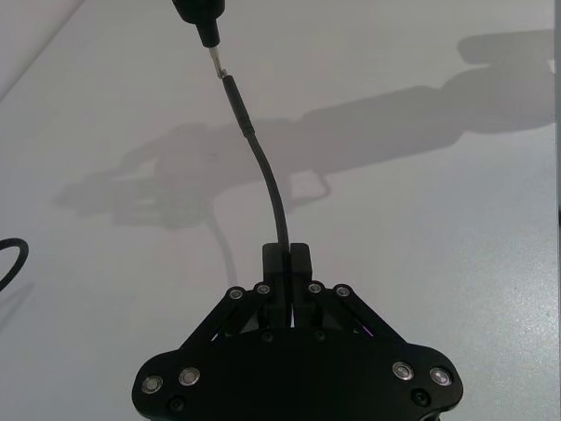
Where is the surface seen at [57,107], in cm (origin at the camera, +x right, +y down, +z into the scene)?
(-23.1, -10.6, 37.1)

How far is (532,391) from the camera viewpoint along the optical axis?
190mm

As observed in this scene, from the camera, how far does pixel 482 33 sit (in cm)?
34.2

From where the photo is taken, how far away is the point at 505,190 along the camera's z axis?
252 mm

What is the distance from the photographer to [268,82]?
1.117 ft

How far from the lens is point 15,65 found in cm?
43.8

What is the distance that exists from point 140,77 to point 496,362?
1.276ft

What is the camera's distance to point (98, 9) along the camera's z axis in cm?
49.3

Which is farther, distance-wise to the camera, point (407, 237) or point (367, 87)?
point (367, 87)

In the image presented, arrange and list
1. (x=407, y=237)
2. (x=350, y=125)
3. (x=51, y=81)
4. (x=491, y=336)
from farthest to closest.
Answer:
1. (x=51, y=81)
2. (x=350, y=125)
3. (x=407, y=237)
4. (x=491, y=336)

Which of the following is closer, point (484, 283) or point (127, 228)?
point (484, 283)

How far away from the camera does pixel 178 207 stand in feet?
0.91

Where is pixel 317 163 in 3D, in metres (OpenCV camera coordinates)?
(0.028, -0.036, 0.281)

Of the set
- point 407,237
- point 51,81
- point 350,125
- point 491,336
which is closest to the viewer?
point 491,336

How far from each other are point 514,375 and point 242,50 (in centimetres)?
35.1

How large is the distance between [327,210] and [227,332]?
14.7 centimetres

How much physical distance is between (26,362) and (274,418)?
0.23m

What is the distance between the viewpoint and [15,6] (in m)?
0.43

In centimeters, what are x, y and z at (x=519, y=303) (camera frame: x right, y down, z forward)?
(13.9, 5.4, 21.4)

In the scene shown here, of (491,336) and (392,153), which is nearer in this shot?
(491,336)

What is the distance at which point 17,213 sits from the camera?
30.0cm

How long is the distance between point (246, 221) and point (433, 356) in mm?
177

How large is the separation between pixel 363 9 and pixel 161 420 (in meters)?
0.41
